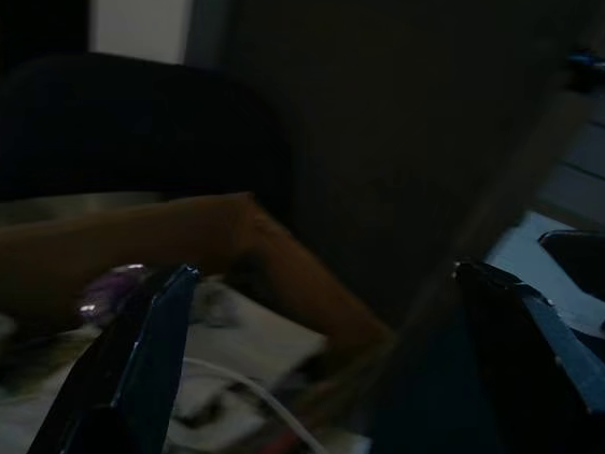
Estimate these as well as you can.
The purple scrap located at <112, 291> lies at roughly 0.46m from the camera.
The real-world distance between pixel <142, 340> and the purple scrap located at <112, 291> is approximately 0.43m.
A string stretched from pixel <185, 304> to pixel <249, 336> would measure 0.37m.
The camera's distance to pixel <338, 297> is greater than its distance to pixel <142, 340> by 0.40m.
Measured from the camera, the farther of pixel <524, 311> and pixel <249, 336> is pixel <249, 336>.
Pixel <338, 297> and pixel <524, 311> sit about 0.40m from each other.
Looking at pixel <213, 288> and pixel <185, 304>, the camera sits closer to pixel <185, 304>.
